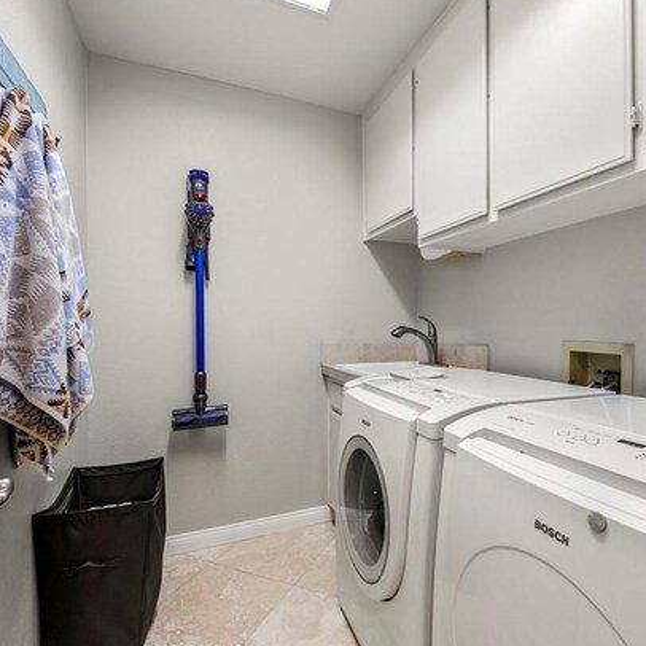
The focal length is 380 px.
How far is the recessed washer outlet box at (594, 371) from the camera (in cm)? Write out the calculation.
Endpoints: (563, 367), (634, 367)
Actual span ≈ 24.6 cm
Span in the image = 634 - 563 = 71 px
Distance = focal length · actual span / span in the image = 380 · 24.6 / 71 = 131.7 cm
